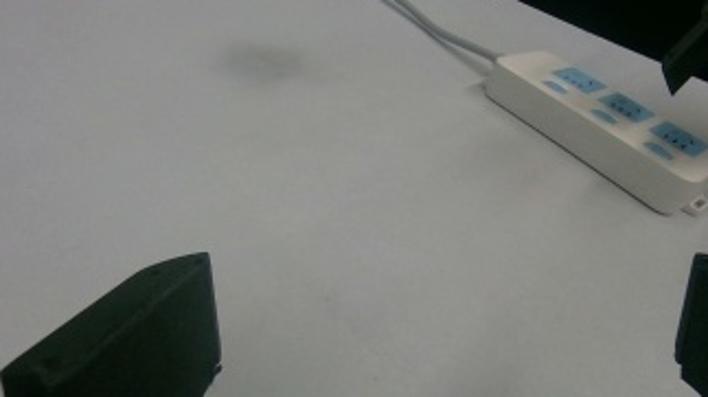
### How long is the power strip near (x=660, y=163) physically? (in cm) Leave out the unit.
16.5

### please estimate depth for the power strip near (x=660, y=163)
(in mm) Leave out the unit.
290

